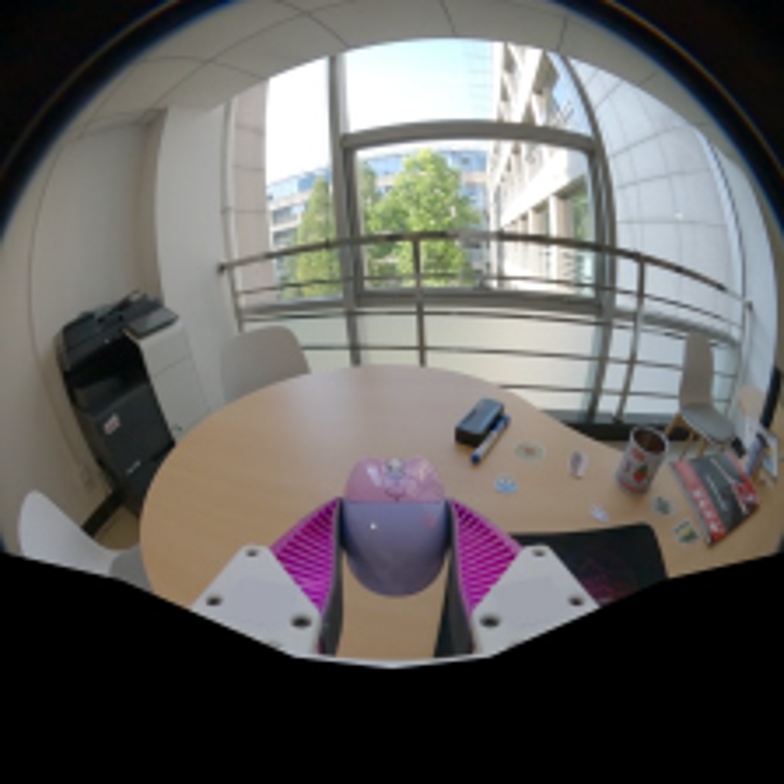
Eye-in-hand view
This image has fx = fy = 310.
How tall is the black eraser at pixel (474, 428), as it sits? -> 3.6 centimetres.
